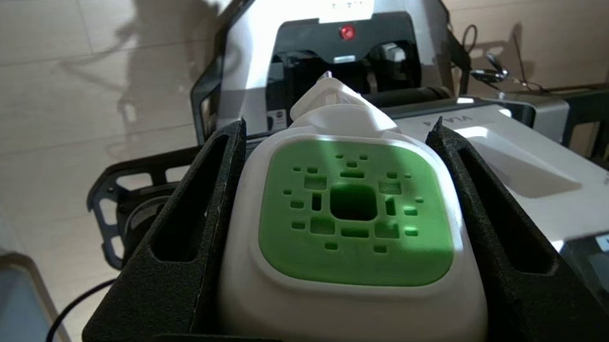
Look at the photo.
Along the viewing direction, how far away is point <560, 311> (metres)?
about 0.066m
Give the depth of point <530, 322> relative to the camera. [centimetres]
about 6.5cm
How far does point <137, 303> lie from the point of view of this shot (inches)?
about 2.6in
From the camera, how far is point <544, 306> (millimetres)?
about 67mm
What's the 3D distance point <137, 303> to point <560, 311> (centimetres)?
about 6.6cm
